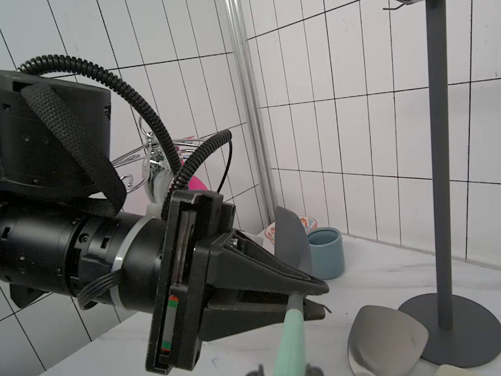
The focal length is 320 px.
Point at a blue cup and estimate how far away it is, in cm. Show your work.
Location: (325, 240)
Edge pixels: (323, 228), (329, 279)
Apparent size = sqrt((329 - 323)^2 + (279 - 228)^2) = 51 px
True size: about 9.6 cm
Distance from the camera = focal length * true size / apparent size = 320 * 9.6 / 51 = 60.2 cm
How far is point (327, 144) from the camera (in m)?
0.769
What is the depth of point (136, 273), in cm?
18.9
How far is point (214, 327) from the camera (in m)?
0.195
